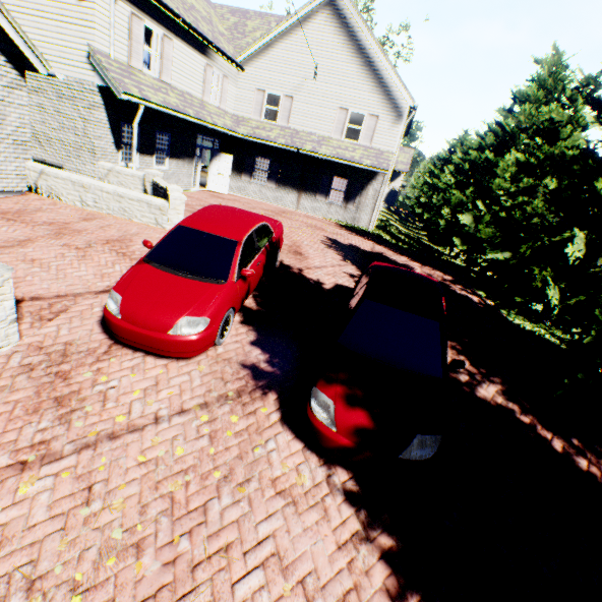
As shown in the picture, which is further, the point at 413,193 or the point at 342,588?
the point at 413,193

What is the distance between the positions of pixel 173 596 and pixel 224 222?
5673mm

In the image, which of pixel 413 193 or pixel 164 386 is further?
pixel 413 193

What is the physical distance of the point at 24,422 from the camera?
4.14 metres

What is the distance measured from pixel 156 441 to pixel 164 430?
0.59ft

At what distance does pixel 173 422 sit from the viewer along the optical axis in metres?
4.51

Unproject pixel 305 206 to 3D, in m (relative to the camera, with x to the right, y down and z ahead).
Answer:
(0.30, -5.92, 20.47)

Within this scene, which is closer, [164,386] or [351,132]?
[164,386]

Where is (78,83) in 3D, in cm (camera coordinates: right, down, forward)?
(-754, -738, 1118)

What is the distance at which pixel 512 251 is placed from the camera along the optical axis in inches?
422

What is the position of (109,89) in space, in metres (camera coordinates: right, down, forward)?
(-6.74, -7.43, 11.56)

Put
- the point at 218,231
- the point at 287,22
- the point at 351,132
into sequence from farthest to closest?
the point at 351,132
the point at 287,22
the point at 218,231

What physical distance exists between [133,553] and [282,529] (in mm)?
1491

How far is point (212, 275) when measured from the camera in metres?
5.81

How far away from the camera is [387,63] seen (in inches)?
657

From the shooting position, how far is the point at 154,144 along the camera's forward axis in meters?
14.4

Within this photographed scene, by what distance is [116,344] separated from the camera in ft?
18.2

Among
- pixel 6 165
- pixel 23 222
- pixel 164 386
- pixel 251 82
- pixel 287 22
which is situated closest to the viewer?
pixel 164 386

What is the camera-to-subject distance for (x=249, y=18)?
2160 centimetres

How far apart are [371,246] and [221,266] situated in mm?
9214

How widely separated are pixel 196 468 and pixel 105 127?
42.0 ft

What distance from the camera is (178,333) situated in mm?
5091

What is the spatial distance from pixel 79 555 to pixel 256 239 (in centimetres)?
545
